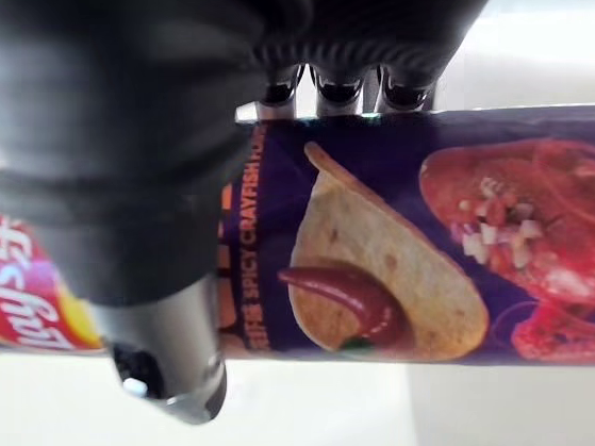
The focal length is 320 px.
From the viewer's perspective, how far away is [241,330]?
0.283 feet

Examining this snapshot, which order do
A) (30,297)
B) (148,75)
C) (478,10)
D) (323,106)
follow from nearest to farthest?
(148,75), (478,10), (30,297), (323,106)

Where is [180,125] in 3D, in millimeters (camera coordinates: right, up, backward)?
(-17, 15, -47)

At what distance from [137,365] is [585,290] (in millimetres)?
102

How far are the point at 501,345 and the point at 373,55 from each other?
0.077 m

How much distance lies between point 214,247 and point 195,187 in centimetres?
1.6

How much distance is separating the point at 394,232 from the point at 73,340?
94 mm

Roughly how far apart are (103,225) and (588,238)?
101 millimetres

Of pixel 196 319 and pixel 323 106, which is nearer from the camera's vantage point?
pixel 196 319

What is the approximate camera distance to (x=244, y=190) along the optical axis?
0.274ft

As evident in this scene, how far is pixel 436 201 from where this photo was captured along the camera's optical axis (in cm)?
8.1

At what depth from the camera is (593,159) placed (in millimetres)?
80

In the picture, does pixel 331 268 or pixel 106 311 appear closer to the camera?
pixel 106 311

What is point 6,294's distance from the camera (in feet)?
0.274

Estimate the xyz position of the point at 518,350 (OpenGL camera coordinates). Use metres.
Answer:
(0.056, -0.033, -0.084)

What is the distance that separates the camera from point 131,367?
6.6 cm

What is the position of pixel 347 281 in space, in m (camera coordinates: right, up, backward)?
(0.012, -0.015, -0.081)

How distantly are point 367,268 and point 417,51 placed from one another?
5.1 cm

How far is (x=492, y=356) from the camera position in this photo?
8.6 centimetres

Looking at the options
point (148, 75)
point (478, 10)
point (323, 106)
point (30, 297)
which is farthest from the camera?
point (323, 106)

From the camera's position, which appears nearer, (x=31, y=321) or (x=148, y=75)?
(x=148, y=75)

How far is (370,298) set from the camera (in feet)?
0.266

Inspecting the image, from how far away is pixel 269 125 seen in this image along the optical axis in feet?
0.311
